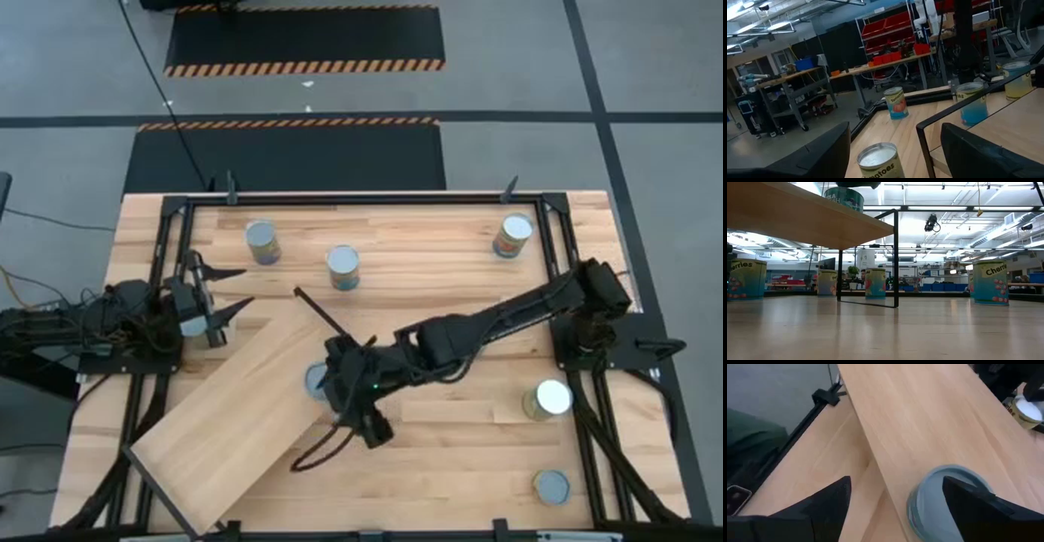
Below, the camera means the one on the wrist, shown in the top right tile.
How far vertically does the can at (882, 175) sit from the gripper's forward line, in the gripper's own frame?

15.6cm down.

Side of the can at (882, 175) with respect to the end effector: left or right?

Left.

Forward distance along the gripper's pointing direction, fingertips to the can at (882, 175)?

14.8cm.

